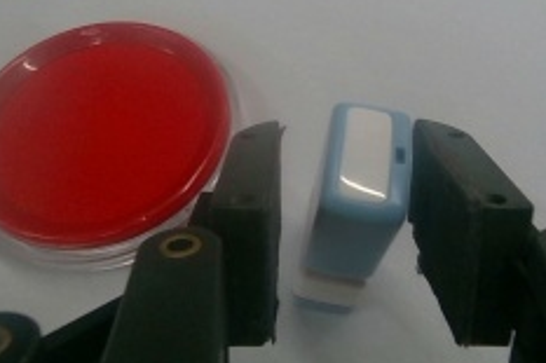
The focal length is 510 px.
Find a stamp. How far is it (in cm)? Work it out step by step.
Position in the image: (357, 207)
Endpoints: (315, 198), (407, 218)
Size in the image = √((407 - 315)² + (218 - 198)²) = 94 px
True size ≈ 1.6 cm
Distance from the camera = focal length · true size / size in the image = 510 · 1.6 / 94 = 8.7 cm
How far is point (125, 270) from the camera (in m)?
0.137
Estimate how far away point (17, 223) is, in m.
0.129
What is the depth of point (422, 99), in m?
0.167
